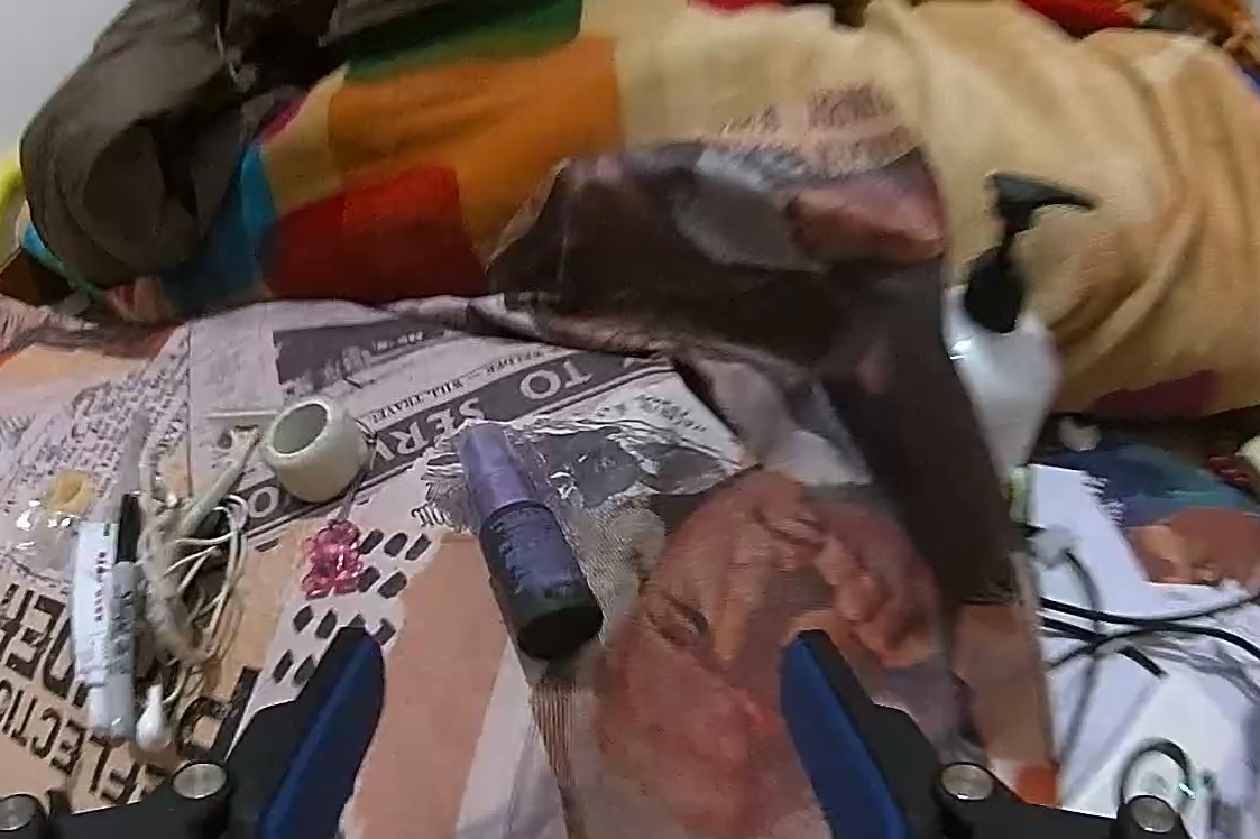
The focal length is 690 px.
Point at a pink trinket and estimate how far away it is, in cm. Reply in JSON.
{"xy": [332, 562], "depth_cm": 23.5}
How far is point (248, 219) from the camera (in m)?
0.404
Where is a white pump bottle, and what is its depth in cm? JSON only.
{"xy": [1005, 355], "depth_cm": 21.4}
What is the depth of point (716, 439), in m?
0.257
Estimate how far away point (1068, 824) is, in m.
0.060
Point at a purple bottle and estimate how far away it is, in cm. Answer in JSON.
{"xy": [534, 547], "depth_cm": 19.8}
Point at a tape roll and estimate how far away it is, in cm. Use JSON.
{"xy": [313, 445], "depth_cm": 24.1}
